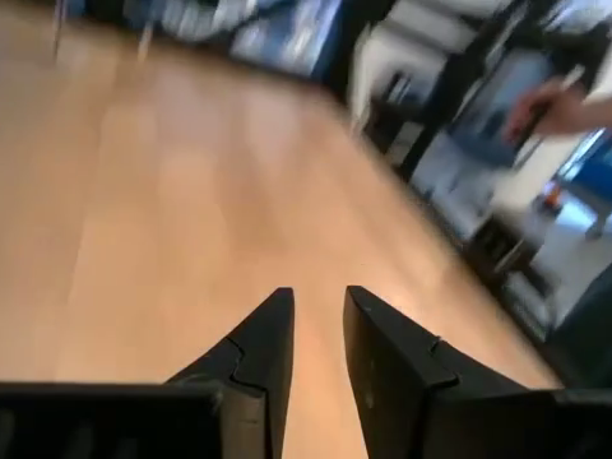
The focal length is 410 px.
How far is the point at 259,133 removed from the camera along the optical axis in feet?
1.600

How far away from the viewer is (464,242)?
1.380 ft

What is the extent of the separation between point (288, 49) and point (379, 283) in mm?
471

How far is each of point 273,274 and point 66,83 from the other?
0.318 metres

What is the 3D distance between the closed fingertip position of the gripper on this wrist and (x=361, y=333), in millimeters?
25

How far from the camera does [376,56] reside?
2.245 feet

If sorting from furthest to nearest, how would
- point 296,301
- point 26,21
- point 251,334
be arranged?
point 26,21
point 296,301
point 251,334

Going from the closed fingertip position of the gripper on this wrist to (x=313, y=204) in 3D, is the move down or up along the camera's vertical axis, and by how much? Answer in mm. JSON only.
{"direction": "up", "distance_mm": 44}

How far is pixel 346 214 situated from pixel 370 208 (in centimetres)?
4.0

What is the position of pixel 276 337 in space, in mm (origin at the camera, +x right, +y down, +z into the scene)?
(-5, 19, 74)

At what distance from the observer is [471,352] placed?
0.300 m

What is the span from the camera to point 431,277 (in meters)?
0.363

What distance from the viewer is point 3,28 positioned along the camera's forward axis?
18.33 inches

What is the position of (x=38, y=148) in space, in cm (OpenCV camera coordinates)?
(-20.6, -6.2, 30.5)

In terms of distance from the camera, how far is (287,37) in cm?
64.2

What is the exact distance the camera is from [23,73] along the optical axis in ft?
1.301

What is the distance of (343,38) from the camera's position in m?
0.667

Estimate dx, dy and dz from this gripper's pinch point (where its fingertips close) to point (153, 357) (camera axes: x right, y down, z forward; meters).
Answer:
(-0.080, 0.044, 0.092)

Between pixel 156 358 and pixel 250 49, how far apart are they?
0.556m

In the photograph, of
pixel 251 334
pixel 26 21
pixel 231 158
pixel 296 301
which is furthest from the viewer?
pixel 26 21

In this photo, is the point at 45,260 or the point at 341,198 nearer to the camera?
the point at 45,260

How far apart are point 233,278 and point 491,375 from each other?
0.222 meters

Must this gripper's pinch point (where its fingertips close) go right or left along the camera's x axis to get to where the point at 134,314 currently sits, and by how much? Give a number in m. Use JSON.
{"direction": "left", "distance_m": 0.097}

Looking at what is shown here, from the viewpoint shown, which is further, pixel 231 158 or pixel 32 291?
pixel 231 158

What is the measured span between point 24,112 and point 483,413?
1.348ft

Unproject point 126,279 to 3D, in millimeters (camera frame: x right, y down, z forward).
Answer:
(-105, 30, 235)

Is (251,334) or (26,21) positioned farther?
(26,21)
